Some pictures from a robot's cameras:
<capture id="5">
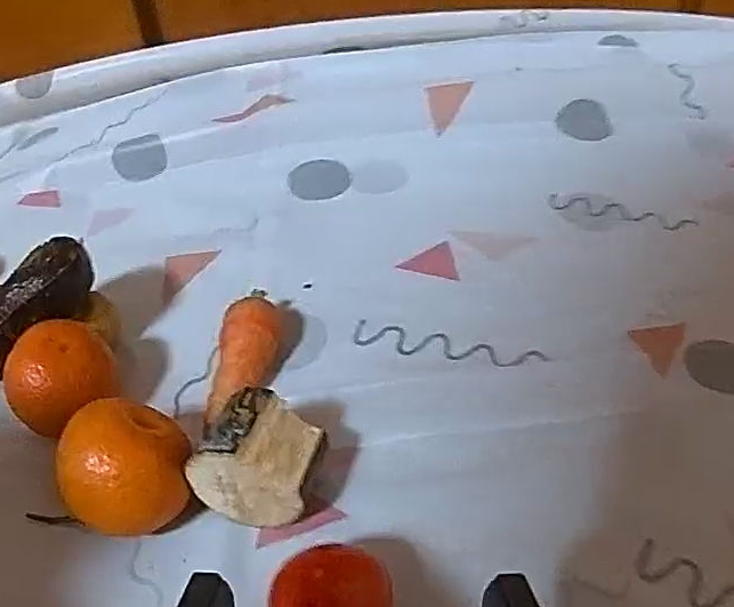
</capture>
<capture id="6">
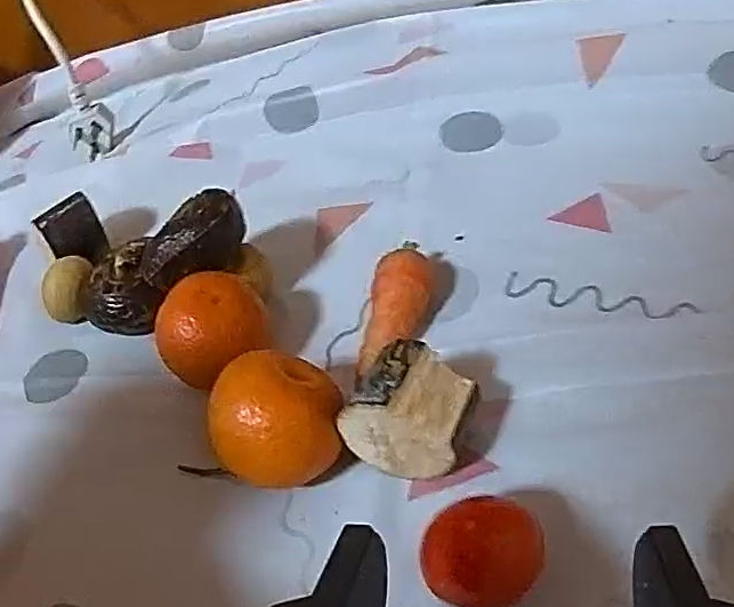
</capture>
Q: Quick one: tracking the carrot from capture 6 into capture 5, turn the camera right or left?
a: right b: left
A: b
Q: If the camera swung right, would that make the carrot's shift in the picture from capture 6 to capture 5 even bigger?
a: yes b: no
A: a
